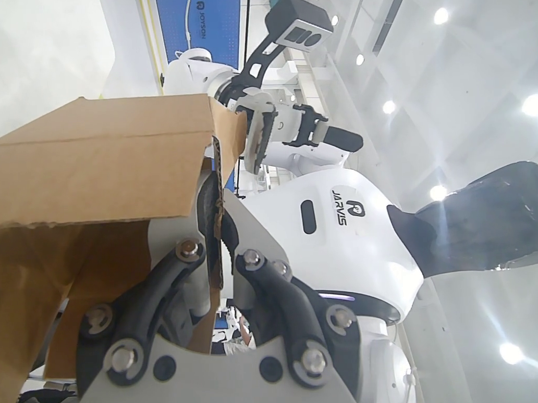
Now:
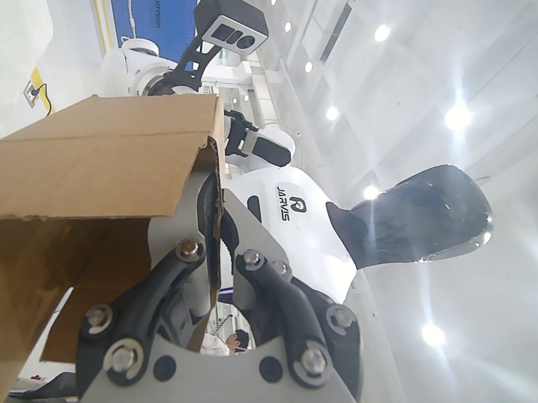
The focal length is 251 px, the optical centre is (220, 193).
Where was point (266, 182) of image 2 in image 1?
[320, 186]
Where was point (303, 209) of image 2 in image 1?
[361, 213]
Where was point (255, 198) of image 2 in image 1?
[308, 202]
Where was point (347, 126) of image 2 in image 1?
[408, 120]
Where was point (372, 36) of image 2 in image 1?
[430, 21]
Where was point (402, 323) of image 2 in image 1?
[477, 338]
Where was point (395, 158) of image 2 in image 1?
[466, 153]
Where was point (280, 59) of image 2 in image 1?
[327, 54]
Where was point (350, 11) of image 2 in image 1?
out of view
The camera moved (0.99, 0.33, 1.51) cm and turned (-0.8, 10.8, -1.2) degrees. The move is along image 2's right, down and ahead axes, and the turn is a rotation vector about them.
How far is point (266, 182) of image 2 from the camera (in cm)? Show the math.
Same point in image 1: (320, 186)
Lens distortion: small
Corrected for the turn = (320, 186) rotated by (0.8, -10.8, 1.2) degrees = (269, 184)
Shift in x = 269 − 266 = 3 px, too small to triangulate
Depth by eye ≈ 48.2 cm
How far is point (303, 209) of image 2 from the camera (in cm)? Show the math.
Same point in image 1: (361, 213)
Lens distortion: small
Corrected for the turn = (361, 213) rotated by (0.8, -10.8, 1.2) degrees = (304, 210)
Shift in x = 304 − 303 = 1 px, too small to triangulate
Depth by eye ≈ 44.3 cm
